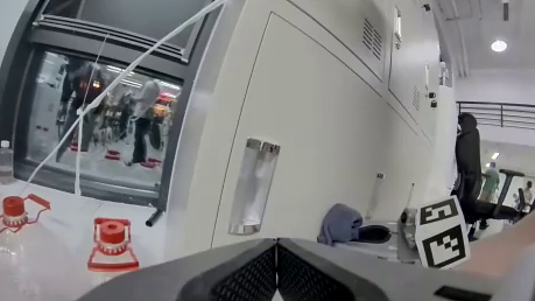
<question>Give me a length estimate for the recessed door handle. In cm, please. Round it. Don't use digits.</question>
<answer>eleven centimetres</answer>
